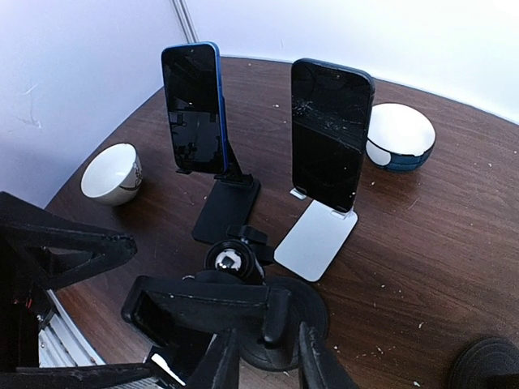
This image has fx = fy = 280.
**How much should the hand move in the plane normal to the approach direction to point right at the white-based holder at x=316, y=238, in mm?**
Right: 64 mm and down: 101 mm

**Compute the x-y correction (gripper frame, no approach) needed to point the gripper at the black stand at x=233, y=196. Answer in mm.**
Left: 47 mm and down: 79 mm

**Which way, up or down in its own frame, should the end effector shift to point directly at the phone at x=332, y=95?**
Up

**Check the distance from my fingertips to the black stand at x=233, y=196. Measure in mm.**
316 mm

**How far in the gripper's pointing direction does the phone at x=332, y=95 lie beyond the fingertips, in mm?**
152 mm

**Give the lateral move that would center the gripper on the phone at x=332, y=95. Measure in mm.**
Right: 52 mm

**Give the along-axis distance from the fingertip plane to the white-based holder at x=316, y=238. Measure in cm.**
22.4 cm

